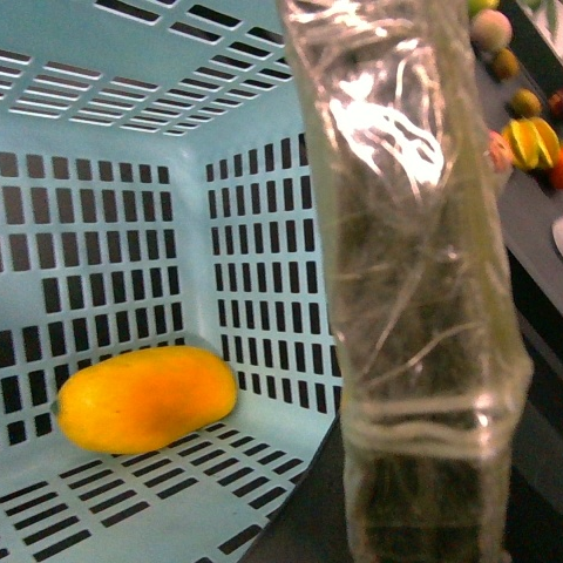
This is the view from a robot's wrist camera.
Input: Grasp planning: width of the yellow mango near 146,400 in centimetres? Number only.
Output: 6.4
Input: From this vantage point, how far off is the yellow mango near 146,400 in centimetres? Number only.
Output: 28.1
